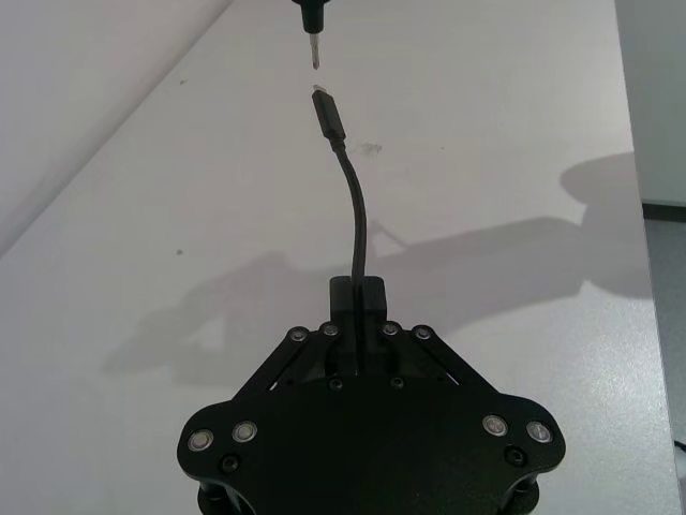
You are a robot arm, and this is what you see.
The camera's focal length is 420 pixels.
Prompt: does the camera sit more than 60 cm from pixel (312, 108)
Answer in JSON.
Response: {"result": false}

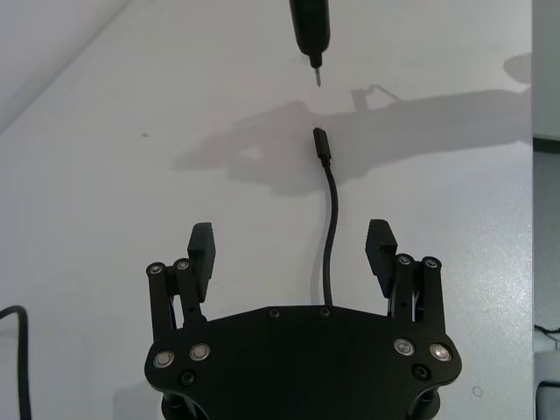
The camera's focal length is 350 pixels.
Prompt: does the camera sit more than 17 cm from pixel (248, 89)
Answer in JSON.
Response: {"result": true}

